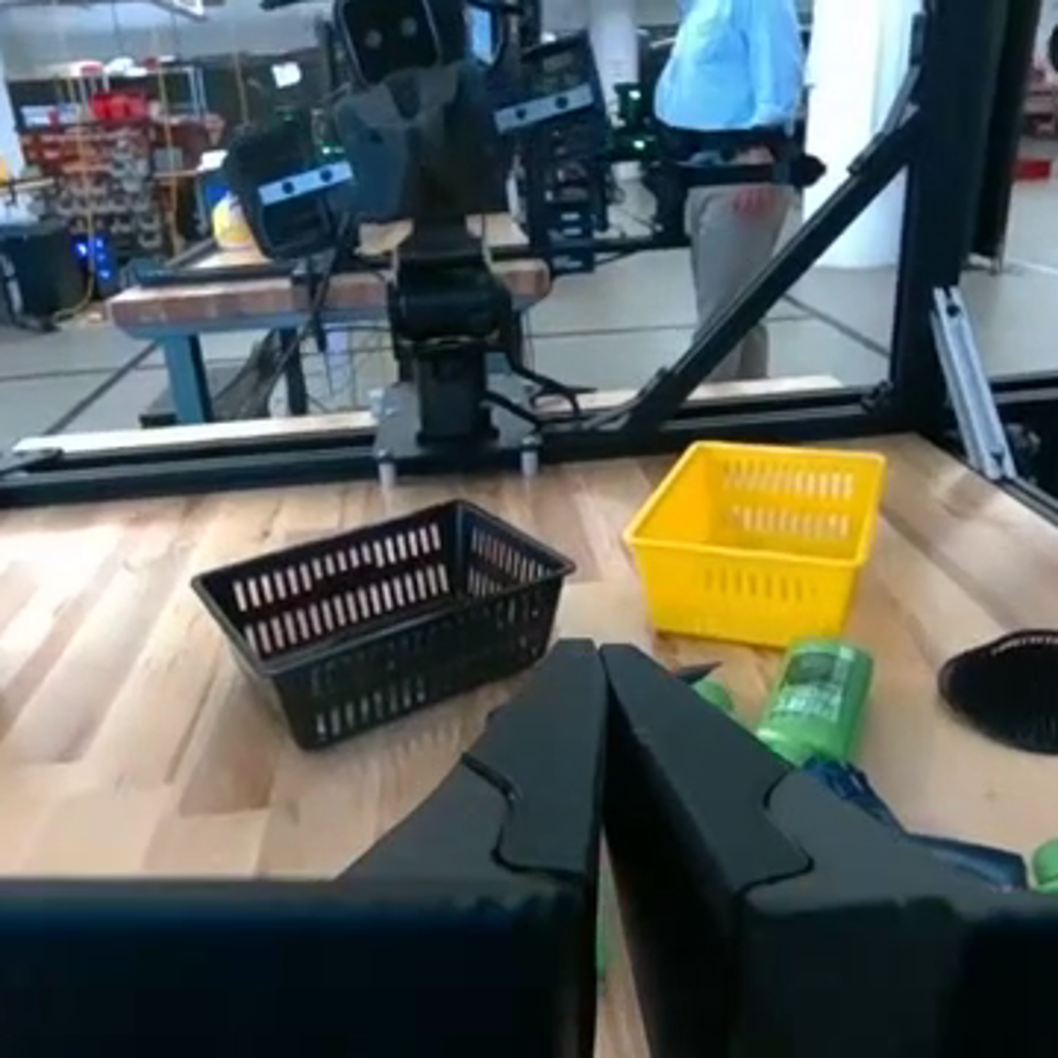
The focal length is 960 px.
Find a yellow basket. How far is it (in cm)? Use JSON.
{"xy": [718, 562], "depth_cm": 45.4}
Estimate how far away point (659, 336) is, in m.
3.678
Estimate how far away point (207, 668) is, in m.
0.486
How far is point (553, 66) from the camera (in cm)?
46.4
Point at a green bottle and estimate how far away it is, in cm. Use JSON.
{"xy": [815, 715], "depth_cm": 37.4}
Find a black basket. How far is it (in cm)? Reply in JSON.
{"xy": [330, 598], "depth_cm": 49.7}
